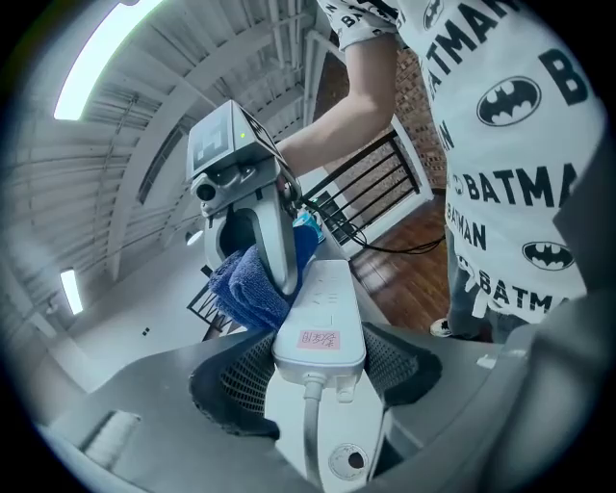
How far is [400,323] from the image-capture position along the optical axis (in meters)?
0.820

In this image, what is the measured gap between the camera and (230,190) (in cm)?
11.3

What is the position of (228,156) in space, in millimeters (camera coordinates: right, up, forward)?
(-67, 74, 97)

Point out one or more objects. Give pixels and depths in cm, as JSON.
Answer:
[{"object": "power strip", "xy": [322, 313], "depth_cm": 9.9}, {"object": "cloth", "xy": [248, 286], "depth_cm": 8.4}]

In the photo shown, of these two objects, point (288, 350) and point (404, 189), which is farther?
point (404, 189)

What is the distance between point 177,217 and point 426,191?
501.4cm

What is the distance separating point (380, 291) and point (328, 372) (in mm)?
1265

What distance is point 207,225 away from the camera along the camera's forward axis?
0.129 meters

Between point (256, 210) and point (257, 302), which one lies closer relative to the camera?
point (257, 302)

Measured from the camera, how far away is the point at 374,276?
1.315 metres

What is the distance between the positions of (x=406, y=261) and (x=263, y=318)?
4.627 ft

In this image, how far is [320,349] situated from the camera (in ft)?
0.235

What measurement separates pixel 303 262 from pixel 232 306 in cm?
7.6

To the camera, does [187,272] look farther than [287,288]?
Yes

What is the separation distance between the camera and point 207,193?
107 mm

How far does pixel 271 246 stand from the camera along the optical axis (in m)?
0.104

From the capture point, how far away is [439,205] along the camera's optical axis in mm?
1329

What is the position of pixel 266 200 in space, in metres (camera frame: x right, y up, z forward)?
(-0.036, 0.038, 0.110)
